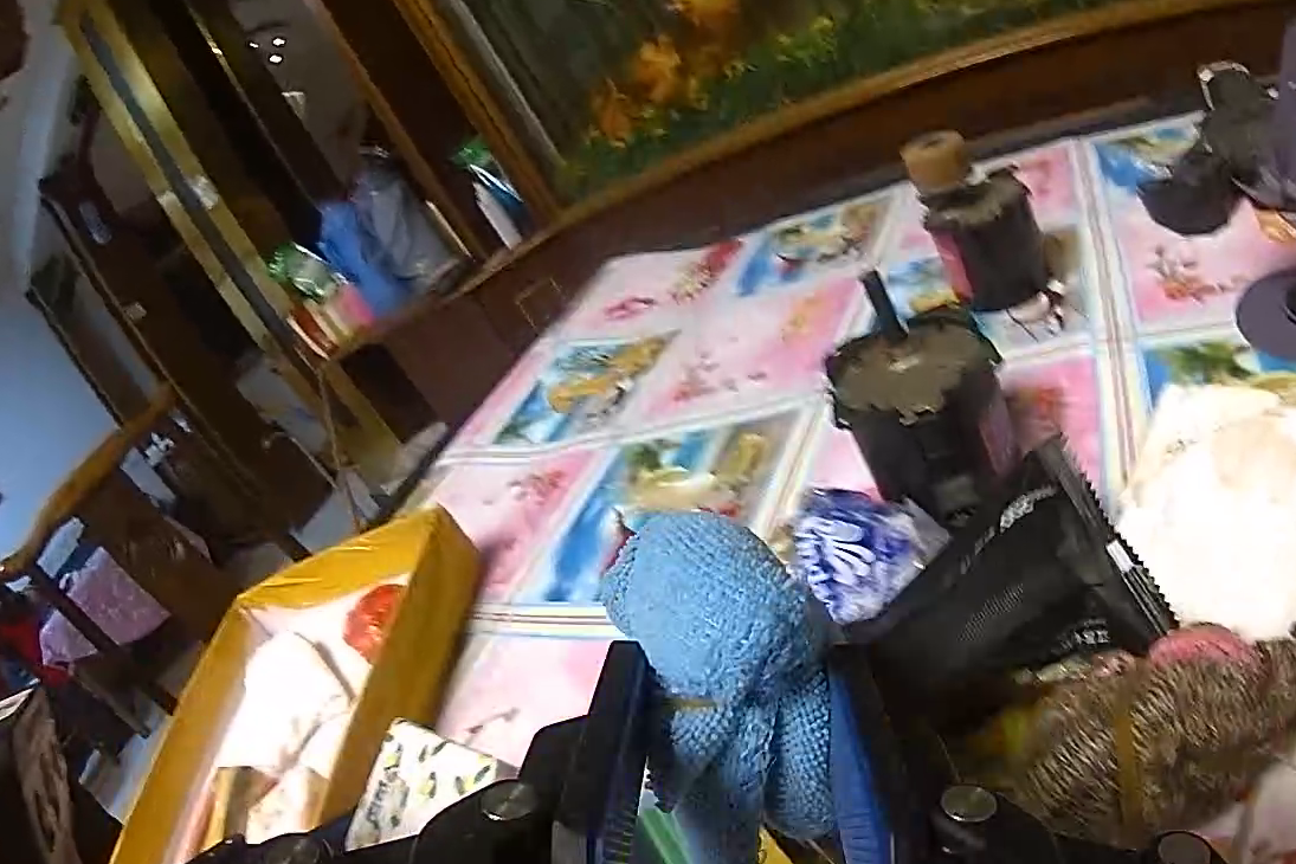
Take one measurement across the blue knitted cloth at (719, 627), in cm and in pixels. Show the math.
Real size ≈ 5.6 cm
Opposite edges: (688, 513), (775, 828)
Size in the image = √((775 - 688)² + (828 - 513)²) = 327 px
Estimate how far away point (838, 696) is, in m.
0.10
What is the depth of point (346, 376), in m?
2.07
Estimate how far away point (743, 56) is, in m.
1.22
